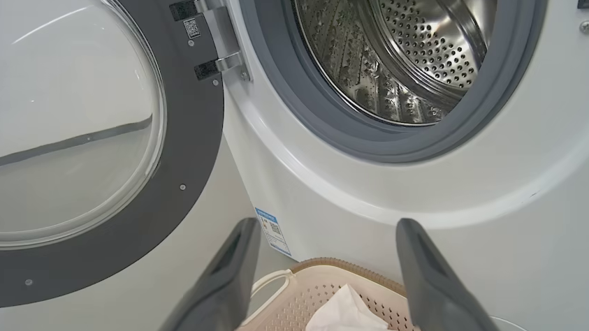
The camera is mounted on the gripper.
What is the depth value of the surface at (269, 169)? -> 57 cm
What is the depth value of the surface at (534, 190)? -> 27 cm
What is the depth value of the surface at (240, 83)? -> 53 cm
